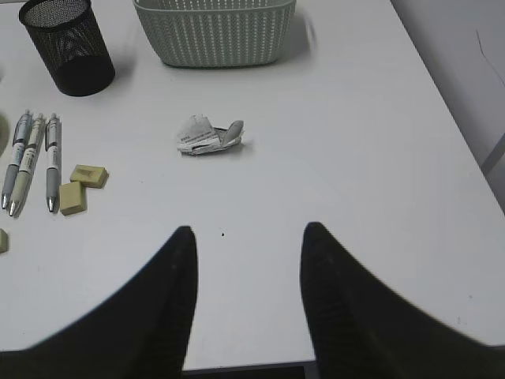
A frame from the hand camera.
**How far off are the gripper fingertips from the paper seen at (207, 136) (inches)?**
12.1

